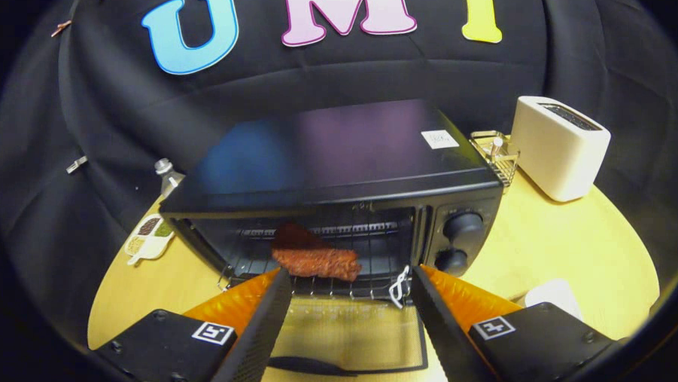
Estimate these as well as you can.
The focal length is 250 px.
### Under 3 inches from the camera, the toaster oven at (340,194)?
nope

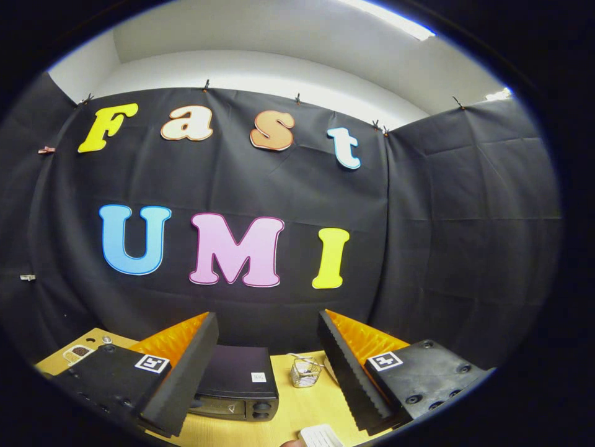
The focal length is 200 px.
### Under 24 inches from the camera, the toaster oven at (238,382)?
yep

